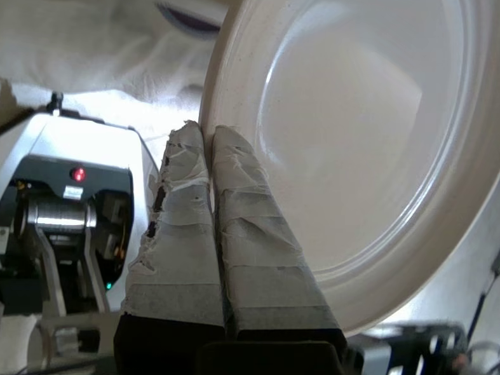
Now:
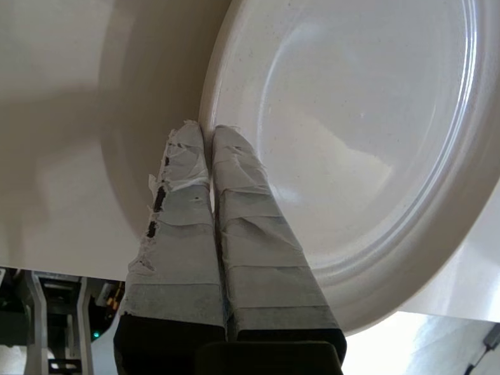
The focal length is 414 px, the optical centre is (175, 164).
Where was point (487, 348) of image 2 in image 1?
[496, 274]
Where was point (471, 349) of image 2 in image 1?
[481, 277]
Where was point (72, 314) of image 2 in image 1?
[81, 262]
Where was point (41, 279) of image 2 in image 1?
[46, 233]
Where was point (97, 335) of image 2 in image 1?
[109, 287]
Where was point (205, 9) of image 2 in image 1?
out of view
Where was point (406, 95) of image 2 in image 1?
out of view
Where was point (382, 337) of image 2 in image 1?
hidden
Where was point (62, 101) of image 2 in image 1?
out of view
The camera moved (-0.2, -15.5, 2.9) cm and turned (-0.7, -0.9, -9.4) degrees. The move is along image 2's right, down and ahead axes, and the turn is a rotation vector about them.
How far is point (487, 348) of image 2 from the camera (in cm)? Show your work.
Same point in image 1: (496, 274)
Lens distortion: small
With the camera's turn undone = (496, 274) rotated by (0.7, 0.9, 9.4) degrees = (483, 322)
Parallax in y = 322 - 348 = -26 px
Pixels from centre = 322 - 164 = 158 px
Depth = (focal length * move down - pixels from centre * move ahead) / parallax = (414 * (-15.5) - 158 * 2.9) / (-26) = (-6417 - 458.2) / (-26) = -6875.2 / (-26) = 264.4 cm
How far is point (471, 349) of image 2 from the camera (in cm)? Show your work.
Same point in image 1: (481, 277)
Lens distortion: small
With the camera's turn undone = (481, 277) rotated by (0.7, 0.9, 9.4) degrees = (467, 322)
Parallax in y = 322 - 349 = -27 px
Pixels from centre = 322 - 164 = 158 px
Depth = (focal length * move down - pixels from centre * move ahead) / parallax = (414 * (-15.5) - 158 * 2.9) / (-27) = (-6417 - 458.2) / (-27) = -6875.2 / (-27) = 254.6 cm
